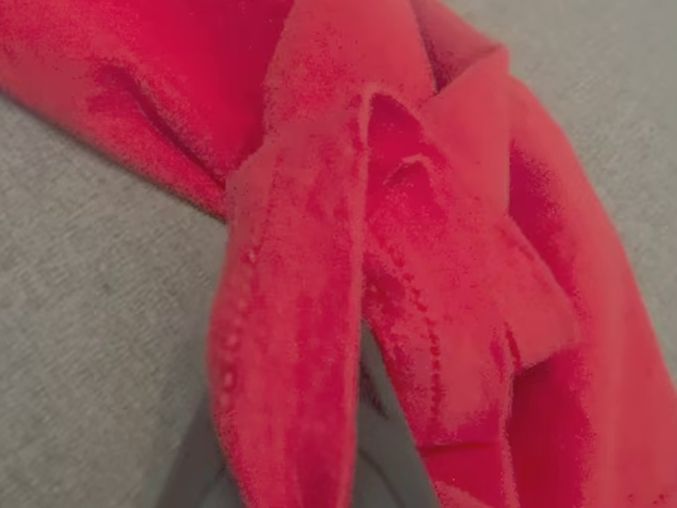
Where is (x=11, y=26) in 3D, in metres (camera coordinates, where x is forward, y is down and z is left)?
(0.153, -0.049, 0.070)

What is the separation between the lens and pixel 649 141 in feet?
0.774

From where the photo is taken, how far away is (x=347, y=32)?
0.136 metres

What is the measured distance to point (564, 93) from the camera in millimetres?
230

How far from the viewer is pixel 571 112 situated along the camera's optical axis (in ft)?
0.744

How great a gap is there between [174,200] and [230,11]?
4.4 cm

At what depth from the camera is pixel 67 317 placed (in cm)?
14.2

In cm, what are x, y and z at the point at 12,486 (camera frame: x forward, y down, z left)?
(12.7, 4.1, 5.8)

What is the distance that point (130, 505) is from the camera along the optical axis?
0.131 metres

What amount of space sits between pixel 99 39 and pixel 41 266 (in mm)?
50

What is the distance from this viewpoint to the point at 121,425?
0.446ft

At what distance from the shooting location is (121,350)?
142 mm

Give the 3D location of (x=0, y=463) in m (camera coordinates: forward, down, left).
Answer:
(0.128, 0.037, 0.060)

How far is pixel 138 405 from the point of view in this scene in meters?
0.139

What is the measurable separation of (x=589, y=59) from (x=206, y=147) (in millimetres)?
149

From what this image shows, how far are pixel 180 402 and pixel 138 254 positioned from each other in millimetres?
32
